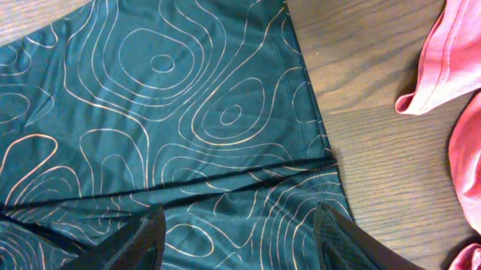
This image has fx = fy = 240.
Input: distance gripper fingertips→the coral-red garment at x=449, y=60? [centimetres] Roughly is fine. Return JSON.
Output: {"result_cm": 23}
